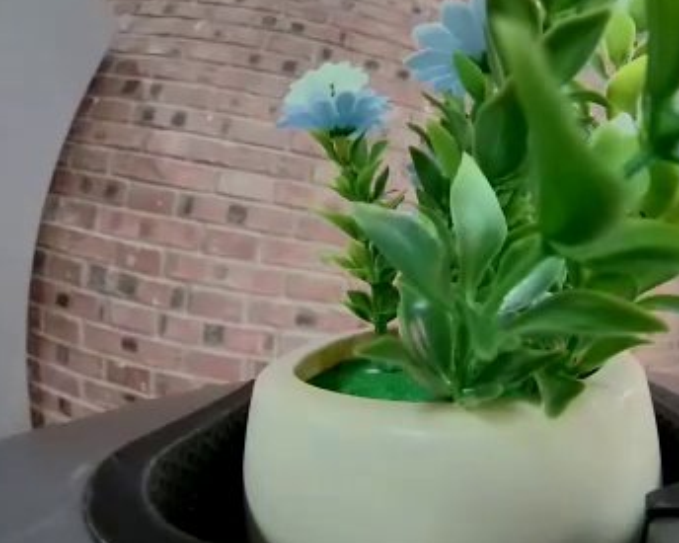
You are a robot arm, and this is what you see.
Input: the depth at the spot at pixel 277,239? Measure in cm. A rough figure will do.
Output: 61
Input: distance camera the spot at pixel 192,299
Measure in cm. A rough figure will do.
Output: 60
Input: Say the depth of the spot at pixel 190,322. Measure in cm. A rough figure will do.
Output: 60
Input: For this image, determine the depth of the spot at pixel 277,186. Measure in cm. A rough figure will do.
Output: 61
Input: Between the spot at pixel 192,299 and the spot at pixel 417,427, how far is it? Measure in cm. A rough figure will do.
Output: 61
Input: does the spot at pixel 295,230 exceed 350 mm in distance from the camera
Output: Yes
